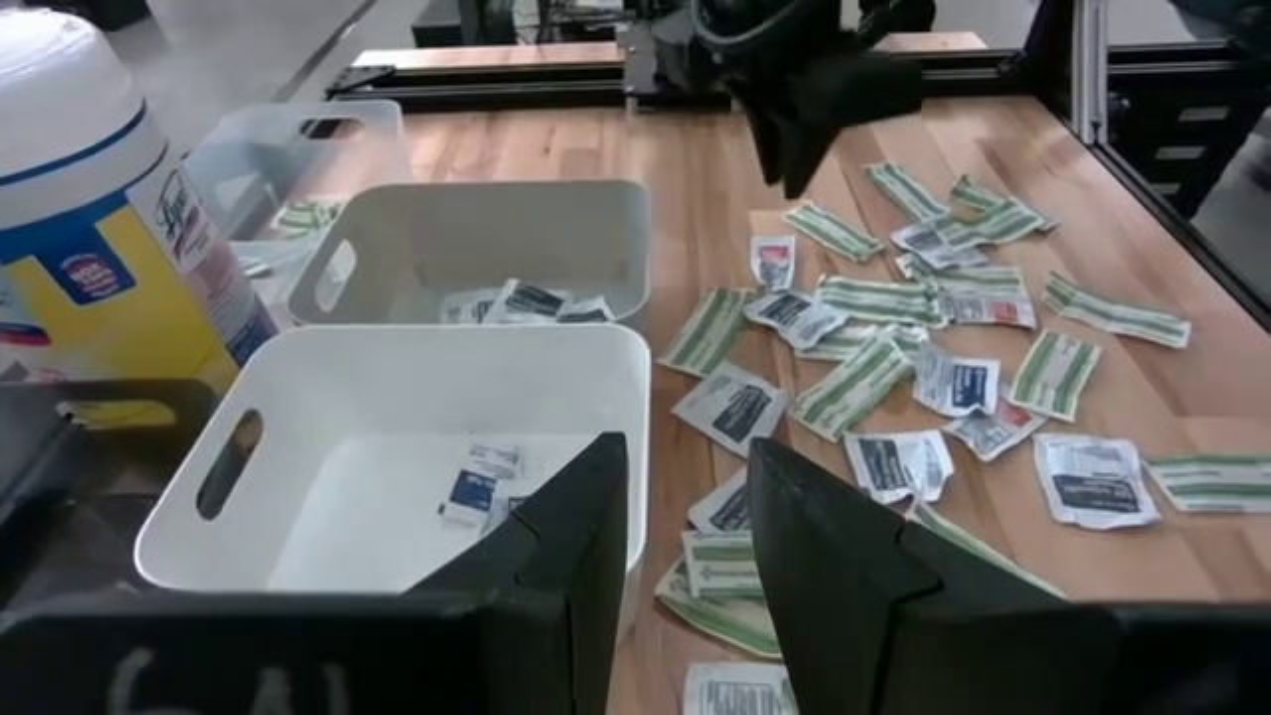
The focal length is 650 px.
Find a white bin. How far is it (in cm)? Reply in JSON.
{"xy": [443, 239], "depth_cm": 44.5}
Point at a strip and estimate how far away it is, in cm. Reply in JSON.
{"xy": [1144, 324], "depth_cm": 41.1}
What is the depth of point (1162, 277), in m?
0.447
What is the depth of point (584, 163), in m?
0.595
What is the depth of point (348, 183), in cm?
57.0
